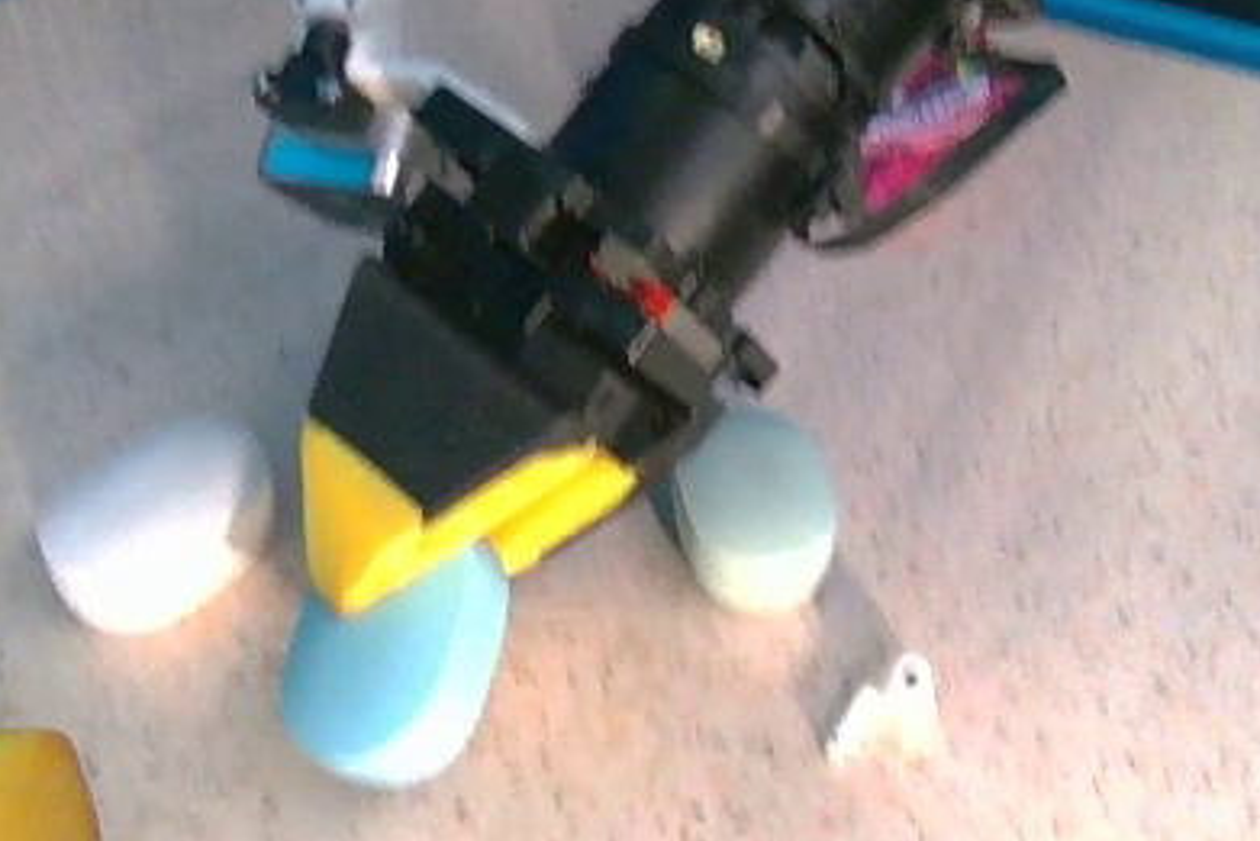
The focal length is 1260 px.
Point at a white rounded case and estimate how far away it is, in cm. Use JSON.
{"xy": [153, 526], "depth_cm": 30.4}
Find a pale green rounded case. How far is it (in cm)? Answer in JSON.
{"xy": [755, 507], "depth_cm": 32.5}
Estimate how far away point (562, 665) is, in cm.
31.2
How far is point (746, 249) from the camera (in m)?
0.268
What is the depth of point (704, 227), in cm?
26.1
